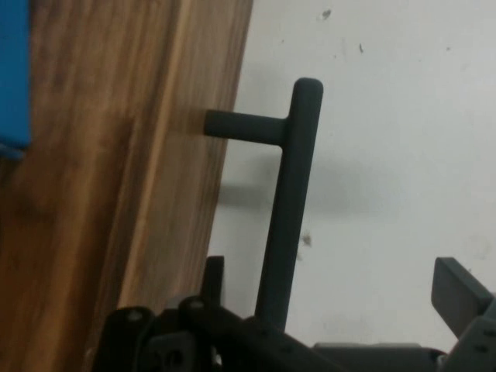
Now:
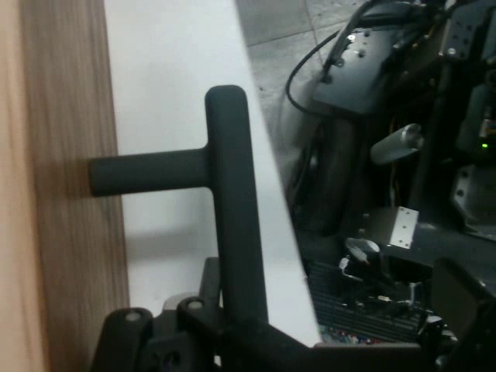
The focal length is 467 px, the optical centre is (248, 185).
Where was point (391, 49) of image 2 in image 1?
out of view
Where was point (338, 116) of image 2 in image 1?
out of view
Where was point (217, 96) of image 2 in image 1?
moved
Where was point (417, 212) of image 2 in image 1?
out of view
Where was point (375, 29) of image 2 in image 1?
out of view
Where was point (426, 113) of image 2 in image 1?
out of view
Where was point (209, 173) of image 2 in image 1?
moved
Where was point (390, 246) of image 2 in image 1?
out of view
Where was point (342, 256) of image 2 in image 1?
out of view
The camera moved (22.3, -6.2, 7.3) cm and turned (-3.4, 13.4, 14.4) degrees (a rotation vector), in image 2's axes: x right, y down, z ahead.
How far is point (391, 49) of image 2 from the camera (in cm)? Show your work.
In image 1: out of view, so can't triangulate
Estimated depth ~ 63.7 cm
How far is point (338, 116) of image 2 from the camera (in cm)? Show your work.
In image 1: out of view, so can't triangulate
Estimated depth ~ 64.0 cm
